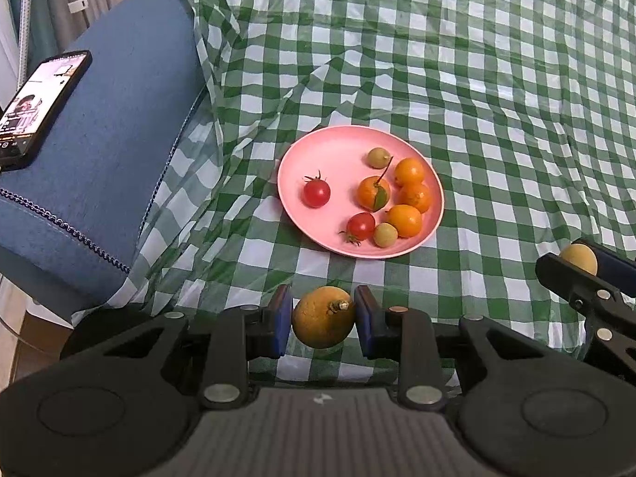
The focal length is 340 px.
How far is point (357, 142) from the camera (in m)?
0.454
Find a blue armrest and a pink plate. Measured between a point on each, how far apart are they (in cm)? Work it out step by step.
Blue armrest: pixel (96, 170), depth ≈ 24.8 cm
Pink plate: pixel (335, 150), depth ≈ 44.5 cm
Difference in the image plane ≈ 21.5 cm
Depth difference = 44.5 − 24.8 = 19.7 cm
Straight-line distance = √(difference in the image plane² + depth difference²) = √(21.5² + 19.7²) = 29.2 cm
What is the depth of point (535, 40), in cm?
55.9
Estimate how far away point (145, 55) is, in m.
0.328
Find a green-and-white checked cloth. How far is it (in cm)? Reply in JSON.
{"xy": [497, 35], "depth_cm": 56.4}
